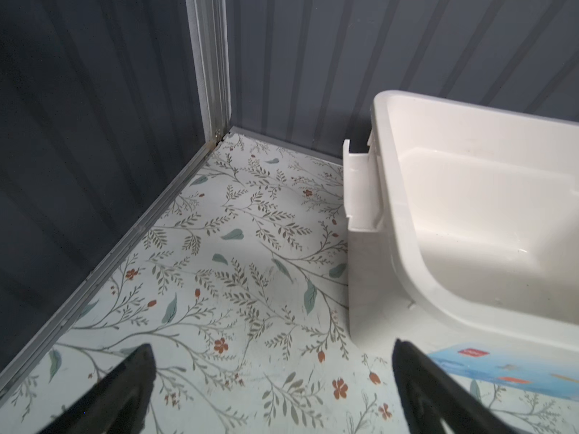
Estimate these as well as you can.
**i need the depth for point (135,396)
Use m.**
0.078m.

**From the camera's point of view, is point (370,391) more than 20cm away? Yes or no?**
yes

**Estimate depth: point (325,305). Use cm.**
29.8cm or so.

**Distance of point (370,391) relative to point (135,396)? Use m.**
roughly 0.244m

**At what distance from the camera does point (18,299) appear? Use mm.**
It's about 236mm away.

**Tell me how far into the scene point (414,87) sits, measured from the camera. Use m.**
Point (414,87) sits about 0.387m away.

